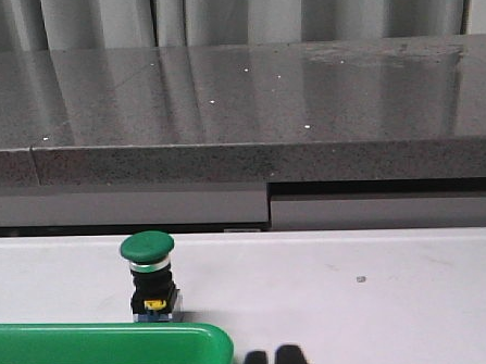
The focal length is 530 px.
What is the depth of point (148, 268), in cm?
37.7
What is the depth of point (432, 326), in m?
0.406
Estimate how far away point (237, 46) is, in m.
0.981
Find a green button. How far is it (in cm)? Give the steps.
Location: (145, 247)
Opposite edges: (121, 252), (173, 242)
Size in pixels = √((173 − 121)² + (252 − 242)²) = 53 px
True size ≈ 3.7 cm
Depth = focal length × true size ÷ size in pixels = 530 × 3.7 ÷ 53 = 37.0 cm
